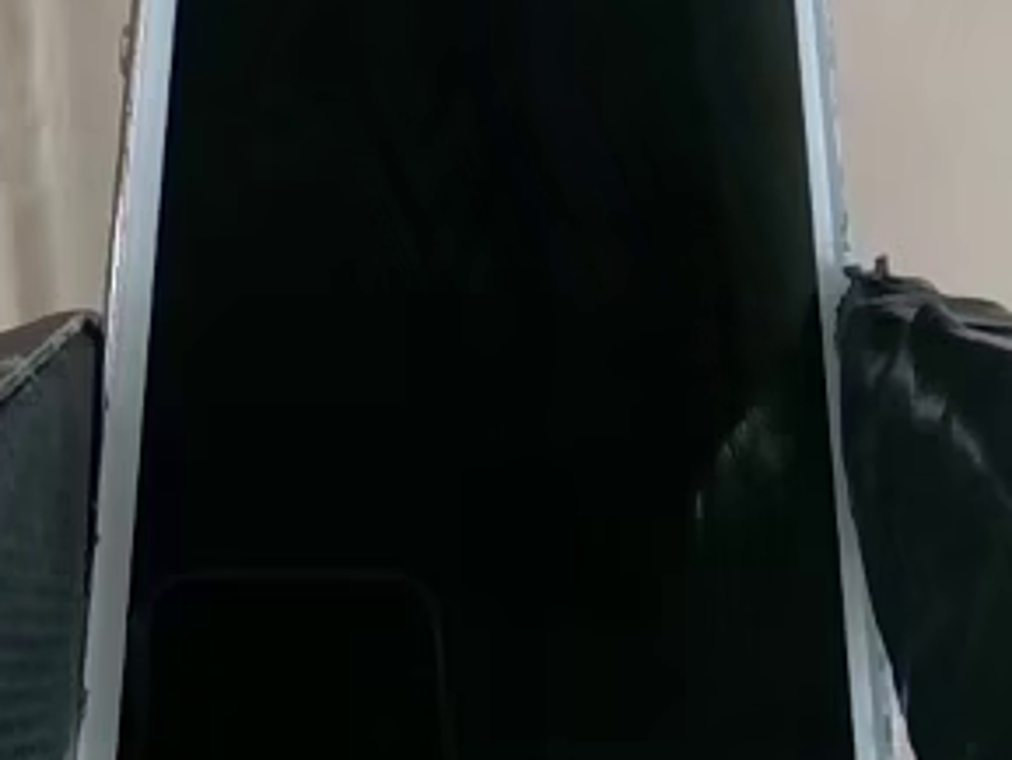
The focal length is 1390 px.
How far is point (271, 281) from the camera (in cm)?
10.1
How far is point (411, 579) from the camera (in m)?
0.094
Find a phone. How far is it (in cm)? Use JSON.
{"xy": [474, 348], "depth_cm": 9.9}
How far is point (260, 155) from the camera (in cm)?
10.5
